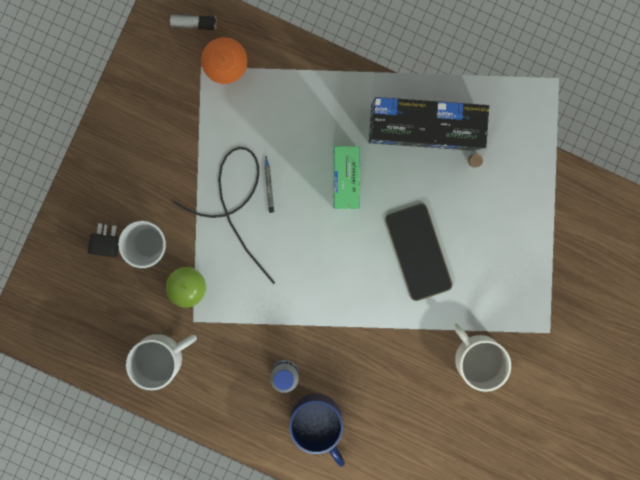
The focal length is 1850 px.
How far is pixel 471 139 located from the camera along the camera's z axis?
2.65m

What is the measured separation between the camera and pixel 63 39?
3.50 m

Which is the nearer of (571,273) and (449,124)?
(449,124)

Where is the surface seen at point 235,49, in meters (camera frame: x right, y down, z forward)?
(-0.128, -0.288, 2.800)

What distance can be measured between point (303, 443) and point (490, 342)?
0.33 m

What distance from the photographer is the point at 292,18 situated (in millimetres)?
3503

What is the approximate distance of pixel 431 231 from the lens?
112.54 inches

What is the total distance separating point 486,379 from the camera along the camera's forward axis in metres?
2.87

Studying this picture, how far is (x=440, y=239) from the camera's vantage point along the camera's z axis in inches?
112.88

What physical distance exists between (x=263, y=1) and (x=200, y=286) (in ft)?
2.83

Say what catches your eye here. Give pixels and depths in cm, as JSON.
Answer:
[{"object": "mug", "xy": [317, 426], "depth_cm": 287.2}]

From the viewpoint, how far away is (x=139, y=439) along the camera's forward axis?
3.53 meters

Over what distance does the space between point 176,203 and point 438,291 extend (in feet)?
1.40

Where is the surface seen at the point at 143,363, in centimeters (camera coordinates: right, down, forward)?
(-27.4, 19.1, 286.9)

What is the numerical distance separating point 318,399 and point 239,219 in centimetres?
30.7

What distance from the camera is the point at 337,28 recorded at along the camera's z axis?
137.94 inches

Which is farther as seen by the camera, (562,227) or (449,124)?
(562,227)
